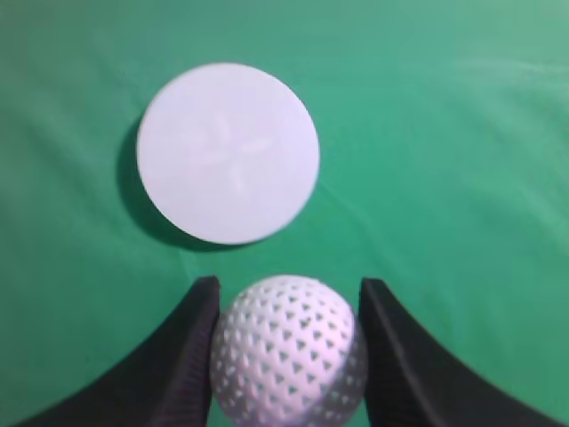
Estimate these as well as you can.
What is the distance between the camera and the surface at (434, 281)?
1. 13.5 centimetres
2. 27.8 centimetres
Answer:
2
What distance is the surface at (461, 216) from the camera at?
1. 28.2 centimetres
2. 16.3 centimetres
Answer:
1
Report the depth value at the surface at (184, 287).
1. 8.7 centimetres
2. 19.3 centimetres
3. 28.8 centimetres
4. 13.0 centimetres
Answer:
3
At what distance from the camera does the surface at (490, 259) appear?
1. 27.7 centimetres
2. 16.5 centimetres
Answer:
1
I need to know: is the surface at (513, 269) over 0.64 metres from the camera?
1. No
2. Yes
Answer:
1
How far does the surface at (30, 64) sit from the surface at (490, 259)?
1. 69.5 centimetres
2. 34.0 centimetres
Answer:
2
